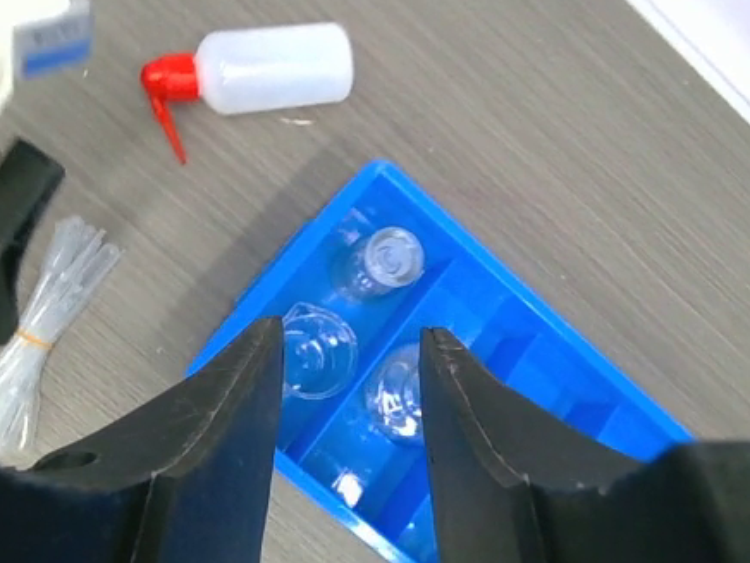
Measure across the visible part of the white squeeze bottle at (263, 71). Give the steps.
Real size: about 14.8 cm
Edges: (155, 114), (348, 38)
Size in the image = sqrt((348 - 155)^2 + (114 - 38)^2) = 207 px
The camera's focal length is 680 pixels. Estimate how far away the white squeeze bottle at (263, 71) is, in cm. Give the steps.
Distance = focal length * real size / size in the image = 680 * 14.8 / 207 = 48.6 cm
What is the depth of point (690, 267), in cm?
60.8
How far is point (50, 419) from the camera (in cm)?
44.4
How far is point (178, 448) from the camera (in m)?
0.079
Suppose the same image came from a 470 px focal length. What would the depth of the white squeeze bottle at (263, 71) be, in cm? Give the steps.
Distance = focal length * real size / size in the image = 470 * 14.8 / 207 = 33.6 cm
